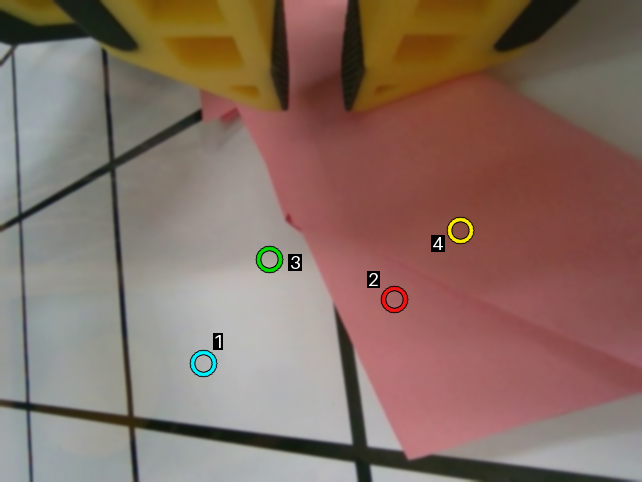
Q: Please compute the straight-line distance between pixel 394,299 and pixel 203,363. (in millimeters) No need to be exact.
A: 70mm
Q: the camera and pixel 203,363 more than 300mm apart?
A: No
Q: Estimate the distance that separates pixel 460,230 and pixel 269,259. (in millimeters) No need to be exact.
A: 53mm
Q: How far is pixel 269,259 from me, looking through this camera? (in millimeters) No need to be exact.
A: 110mm
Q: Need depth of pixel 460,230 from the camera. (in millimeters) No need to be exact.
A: 79mm
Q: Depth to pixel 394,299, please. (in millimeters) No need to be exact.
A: 87mm
